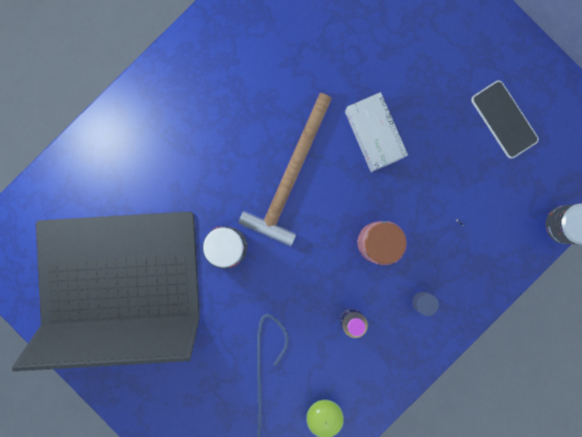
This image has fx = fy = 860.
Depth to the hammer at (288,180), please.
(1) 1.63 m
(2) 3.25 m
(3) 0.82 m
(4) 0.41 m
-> (1)
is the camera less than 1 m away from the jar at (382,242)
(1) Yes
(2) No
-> (2)
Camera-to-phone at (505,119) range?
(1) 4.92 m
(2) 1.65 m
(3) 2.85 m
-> (2)
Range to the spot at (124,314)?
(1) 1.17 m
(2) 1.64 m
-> (2)
